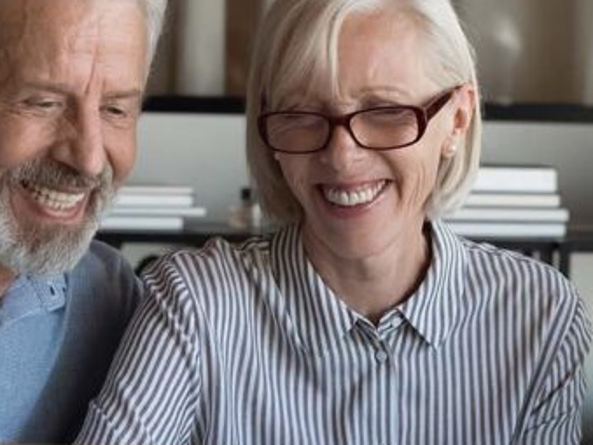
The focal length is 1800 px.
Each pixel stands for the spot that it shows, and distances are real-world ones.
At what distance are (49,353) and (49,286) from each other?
0.08m

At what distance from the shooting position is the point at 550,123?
3.96m

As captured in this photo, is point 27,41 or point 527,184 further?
point 527,184

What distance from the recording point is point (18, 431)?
6.86 feet

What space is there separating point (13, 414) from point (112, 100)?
0.38 m

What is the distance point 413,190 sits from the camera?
2023 millimetres

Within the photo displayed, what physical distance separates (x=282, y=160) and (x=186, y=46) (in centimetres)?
203

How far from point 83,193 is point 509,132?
2.03 m

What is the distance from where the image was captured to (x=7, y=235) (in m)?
2.02

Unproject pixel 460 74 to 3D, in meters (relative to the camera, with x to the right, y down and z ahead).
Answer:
(0.19, -0.17, 2.03)

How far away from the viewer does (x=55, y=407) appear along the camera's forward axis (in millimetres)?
2100

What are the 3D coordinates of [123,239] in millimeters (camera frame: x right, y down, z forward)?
(-352, 34, 3695)

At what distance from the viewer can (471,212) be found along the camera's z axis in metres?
3.61

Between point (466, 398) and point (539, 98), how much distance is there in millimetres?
2084

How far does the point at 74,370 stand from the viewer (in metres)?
2.12

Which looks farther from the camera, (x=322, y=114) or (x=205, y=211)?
(x=205, y=211)

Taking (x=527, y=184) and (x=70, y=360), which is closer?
(x=70, y=360)

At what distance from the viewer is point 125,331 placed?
2160 millimetres

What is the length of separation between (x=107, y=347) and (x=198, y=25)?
6.29 feet

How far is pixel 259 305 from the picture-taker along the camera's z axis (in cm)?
205

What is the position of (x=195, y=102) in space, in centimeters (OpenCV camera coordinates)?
(-22, -26, 396)
